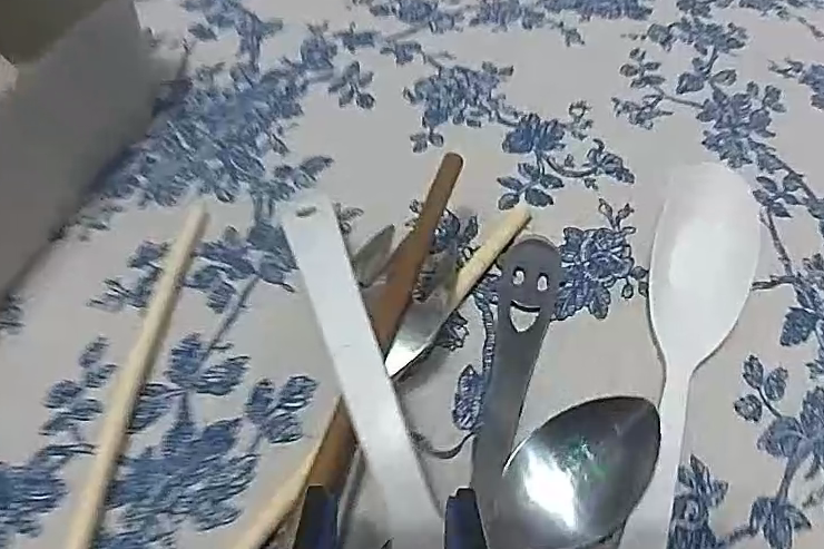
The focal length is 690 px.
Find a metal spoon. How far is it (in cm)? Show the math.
Position in the image: (576, 478)
Edge pixels: (557, 413), (602, 538)
Span in pixels = sqrt((602 - 557)**2 + (538 - 413)**2) = 133 px
Real span ~ 3.0 cm
Distance from the camera = focal length * real span / span in pixels = 690 * 3.0 / 133 = 15.6 cm
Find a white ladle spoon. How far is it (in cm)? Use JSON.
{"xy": [706, 237], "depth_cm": 18.0}
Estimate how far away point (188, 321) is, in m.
0.181
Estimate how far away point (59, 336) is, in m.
0.178
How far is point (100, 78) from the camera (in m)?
0.192
